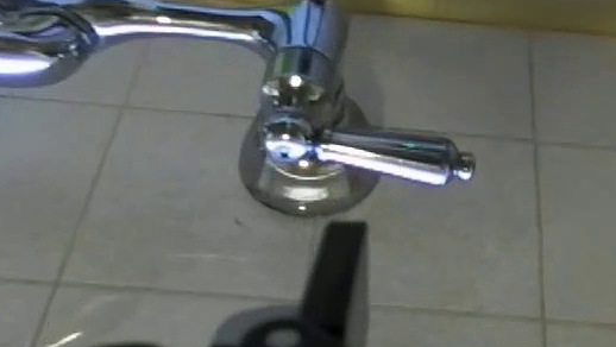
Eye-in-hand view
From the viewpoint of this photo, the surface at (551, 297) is 396 millimeters away.
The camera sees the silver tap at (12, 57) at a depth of 359 millimeters.
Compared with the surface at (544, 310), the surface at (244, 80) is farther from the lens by 100 millimeters.
